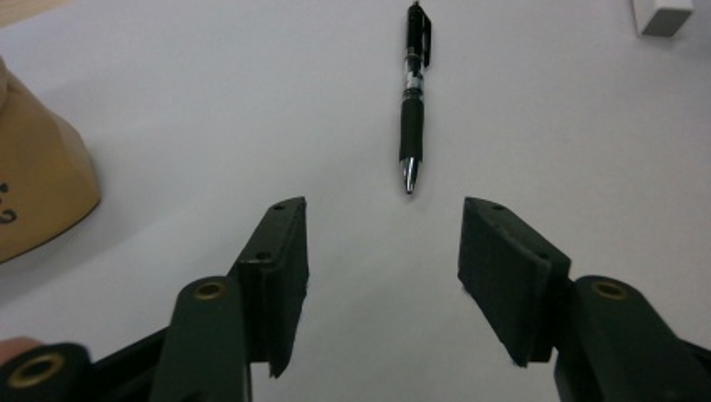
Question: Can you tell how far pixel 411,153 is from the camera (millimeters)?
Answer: 176 mm

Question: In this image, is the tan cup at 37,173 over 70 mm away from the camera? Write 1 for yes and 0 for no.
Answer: 1

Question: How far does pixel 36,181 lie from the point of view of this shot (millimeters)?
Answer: 146 mm

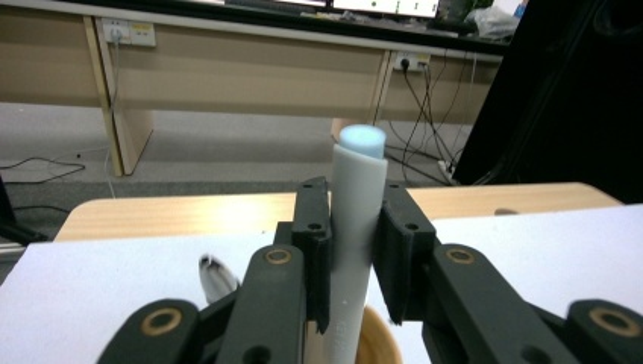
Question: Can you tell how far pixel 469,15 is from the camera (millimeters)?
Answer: 1808 mm

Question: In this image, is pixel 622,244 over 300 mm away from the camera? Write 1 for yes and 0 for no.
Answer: 1

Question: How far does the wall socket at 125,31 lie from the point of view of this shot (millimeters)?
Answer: 1227 mm

